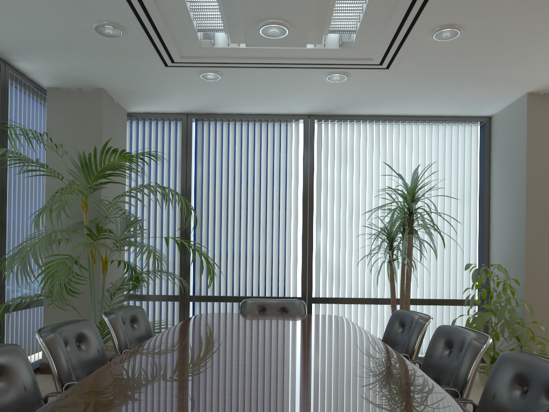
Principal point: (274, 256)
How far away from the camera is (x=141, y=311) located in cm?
382

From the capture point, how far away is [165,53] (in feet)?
13.5

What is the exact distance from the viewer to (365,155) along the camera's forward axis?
5.94 metres

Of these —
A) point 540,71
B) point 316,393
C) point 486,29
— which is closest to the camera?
point 316,393

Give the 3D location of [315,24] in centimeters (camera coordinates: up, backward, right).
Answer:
(167, -340, 29)

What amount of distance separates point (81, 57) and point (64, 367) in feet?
9.97

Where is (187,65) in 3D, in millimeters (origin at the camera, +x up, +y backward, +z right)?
(1763, -4363, -799)

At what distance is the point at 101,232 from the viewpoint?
3890 mm

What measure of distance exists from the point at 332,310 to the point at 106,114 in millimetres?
3474

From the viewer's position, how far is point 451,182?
592 cm

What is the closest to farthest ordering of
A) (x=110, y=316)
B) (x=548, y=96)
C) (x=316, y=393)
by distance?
(x=316, y=393)
(x=110, y=316)
(x=548, y=96)

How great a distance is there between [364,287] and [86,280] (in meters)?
3.24

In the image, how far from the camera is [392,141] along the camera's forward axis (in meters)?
5.93

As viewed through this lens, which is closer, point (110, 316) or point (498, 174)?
point (110, 316)

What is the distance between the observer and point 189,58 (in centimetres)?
422

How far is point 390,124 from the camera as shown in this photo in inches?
235

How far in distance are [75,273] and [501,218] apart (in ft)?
15.5

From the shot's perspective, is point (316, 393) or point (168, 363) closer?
point (316, 393)

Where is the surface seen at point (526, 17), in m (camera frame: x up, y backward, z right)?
(1.74, -3.46, 1.84)

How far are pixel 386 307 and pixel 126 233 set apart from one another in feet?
10.9

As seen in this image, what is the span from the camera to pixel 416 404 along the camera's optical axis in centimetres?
165

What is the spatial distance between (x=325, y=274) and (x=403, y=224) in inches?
46.7

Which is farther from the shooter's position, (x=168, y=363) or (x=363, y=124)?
(x=363, y=124)
